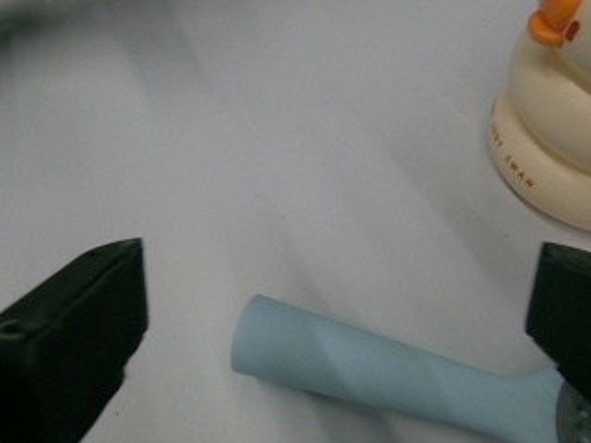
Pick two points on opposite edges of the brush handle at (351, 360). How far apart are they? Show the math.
Actual size ≈ 11.0 cm
Edge pixels: (236, 333), (555, 410)
Apparent size = √((555 - 236)² + (410 - 333)²) = 328 px
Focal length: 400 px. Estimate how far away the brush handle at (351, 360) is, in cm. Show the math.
Depth = focal length × actual size / apparent size = 400 × 11.0 / 328 = 13.4 cm
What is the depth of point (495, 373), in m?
0.15
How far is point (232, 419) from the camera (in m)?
0.16
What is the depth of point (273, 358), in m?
0.15
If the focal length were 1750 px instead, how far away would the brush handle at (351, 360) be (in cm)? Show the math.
Depth = focal length × actual size / apparent size = 1750 × 11.0 / 328 = 58.7 cm
